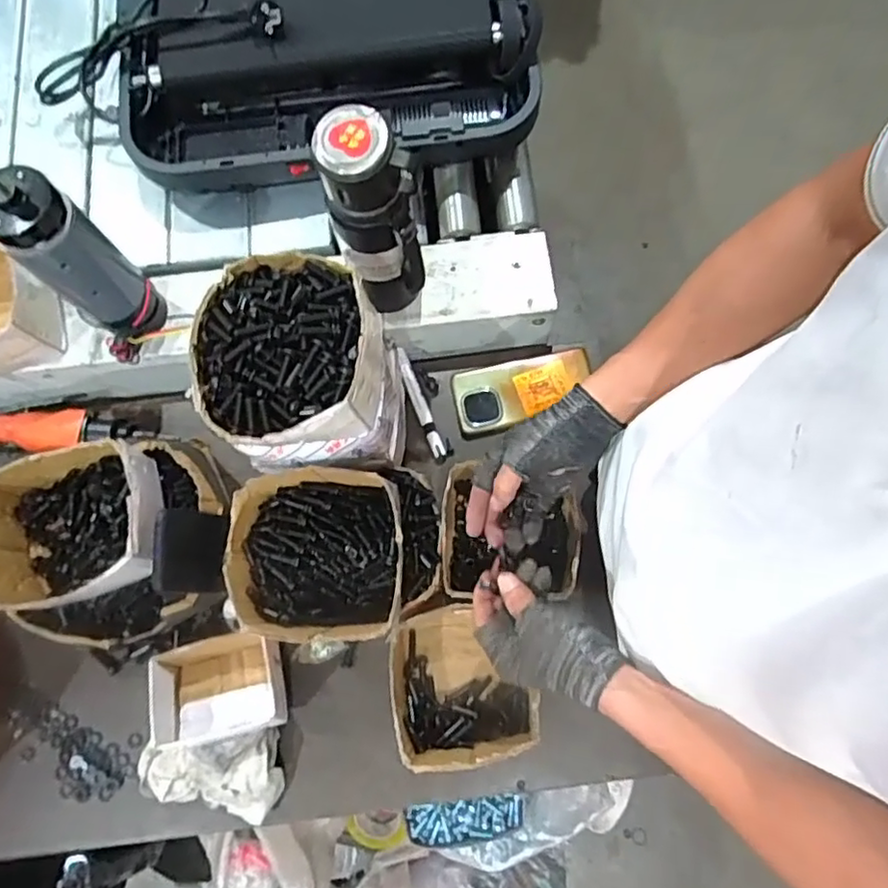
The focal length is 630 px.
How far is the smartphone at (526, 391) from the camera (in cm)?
75.2
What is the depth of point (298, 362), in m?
0.50
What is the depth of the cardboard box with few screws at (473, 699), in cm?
65.0
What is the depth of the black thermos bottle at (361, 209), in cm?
60.5
